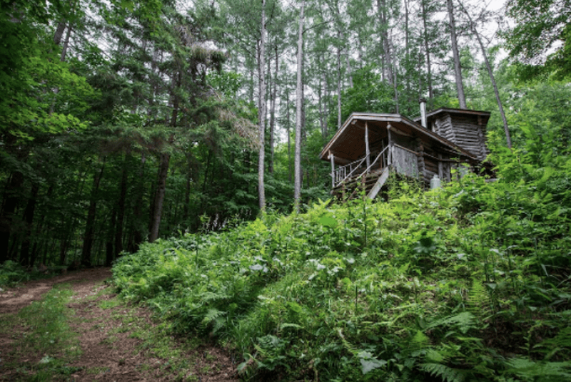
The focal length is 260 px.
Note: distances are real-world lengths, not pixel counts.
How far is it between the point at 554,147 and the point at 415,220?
291 centimetres

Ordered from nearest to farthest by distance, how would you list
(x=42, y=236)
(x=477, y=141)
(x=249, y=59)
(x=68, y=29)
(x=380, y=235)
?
(x=380, y=235), (x=42, y=236), (x=68, y=29), (x=477, y=141), (x=249, y=59)

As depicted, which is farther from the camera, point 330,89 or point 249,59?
point 330,89

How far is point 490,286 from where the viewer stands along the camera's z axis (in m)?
2.14

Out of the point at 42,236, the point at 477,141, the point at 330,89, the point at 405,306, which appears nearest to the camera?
the point at 405,306

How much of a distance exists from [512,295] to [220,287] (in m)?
3.25

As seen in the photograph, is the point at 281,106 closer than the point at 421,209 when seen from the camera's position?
No

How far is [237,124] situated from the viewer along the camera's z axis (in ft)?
43.5

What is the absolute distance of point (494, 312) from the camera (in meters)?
2.12

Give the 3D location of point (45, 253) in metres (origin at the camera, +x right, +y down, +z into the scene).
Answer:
(-20.21, 5.26, 21.52)

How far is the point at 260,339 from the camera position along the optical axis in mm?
2496

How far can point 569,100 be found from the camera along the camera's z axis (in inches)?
790

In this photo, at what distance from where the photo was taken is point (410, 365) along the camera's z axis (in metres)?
1.83

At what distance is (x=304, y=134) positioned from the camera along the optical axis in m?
29.7

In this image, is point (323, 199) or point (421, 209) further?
point (323, 199)

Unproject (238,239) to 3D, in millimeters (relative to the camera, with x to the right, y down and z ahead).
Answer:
(-1021, 1053, 5586)

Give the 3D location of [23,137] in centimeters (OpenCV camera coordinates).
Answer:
(-869, -176, 847)

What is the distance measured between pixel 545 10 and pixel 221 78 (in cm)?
1871

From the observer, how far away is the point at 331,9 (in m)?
21.6

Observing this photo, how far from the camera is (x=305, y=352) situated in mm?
2305

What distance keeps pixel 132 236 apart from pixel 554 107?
33036 millimetres

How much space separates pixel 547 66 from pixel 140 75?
17.8m

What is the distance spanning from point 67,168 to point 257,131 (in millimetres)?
9558
